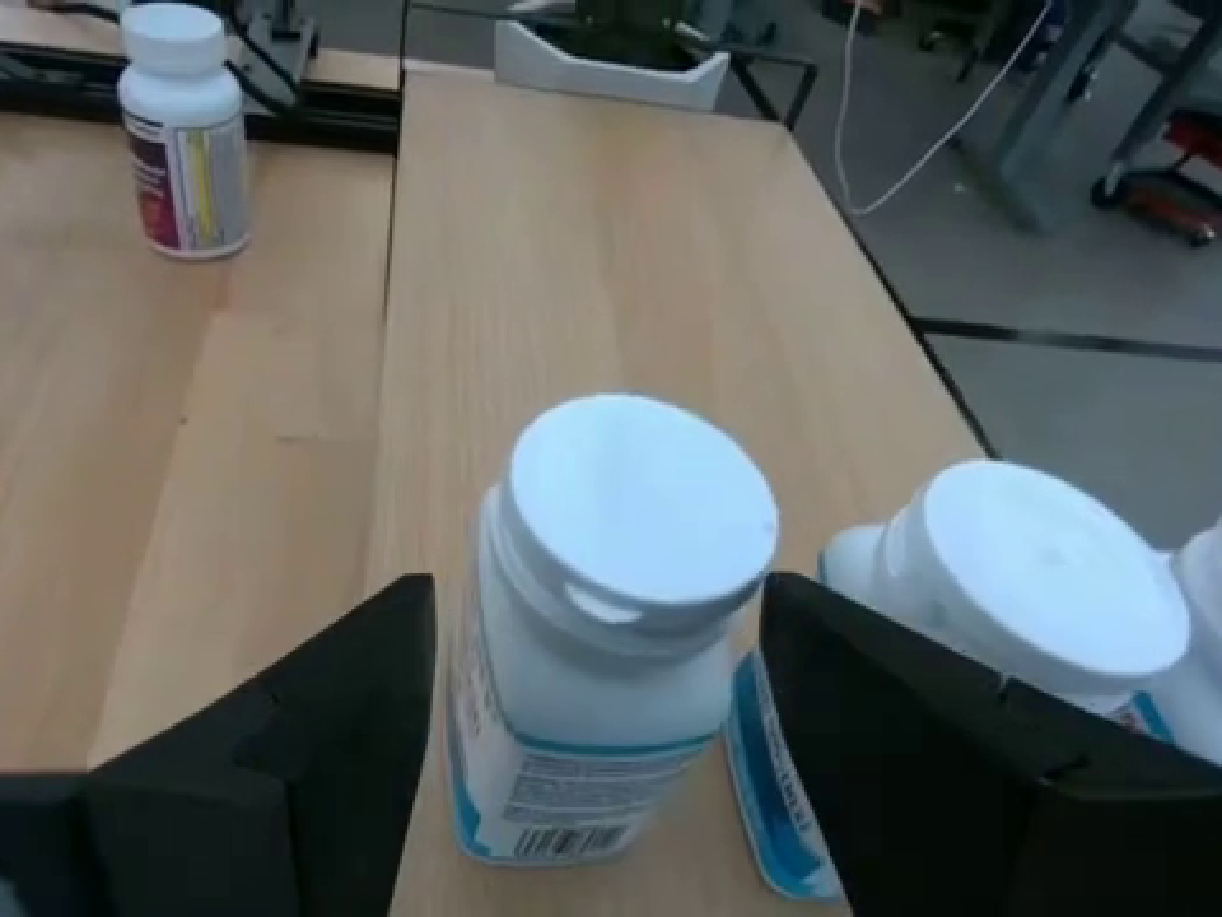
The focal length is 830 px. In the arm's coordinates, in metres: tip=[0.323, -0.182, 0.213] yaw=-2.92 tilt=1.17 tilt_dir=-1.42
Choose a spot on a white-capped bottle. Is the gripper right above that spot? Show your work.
White-capped bottle: pixel (619, 635)
Where the gripper would land: (596, 605)
Offset right in the picture ~ 0.002 m
Offset up in the picture ~ -0.007 m
Picture right, in the arm's axes = (cos(yaw), sin(yaw)) = (cos(-2.92), sin(-2.92)) = (-0.976, -0.220)
Picture up, in the arm's axes = (-sin(yaw), cos(yaw)) = (0.220, -0.976)
Move = offset right * picture right + offset up * picture up = 0.002 * (-0.976, -0.220) + (-0.007) * (0.220, -0.976) = (-0.003, 0.006) m
New position = tip + move = (0.323, -0.182) + (-0.003, 0.006) = (0.320, -0.176) m
Length of the move = sqrt((-0.003)**2 + 0.006**2) = 0.007 m
Lined up (within 0.02 m)? 0.007 < 0.02, so yes
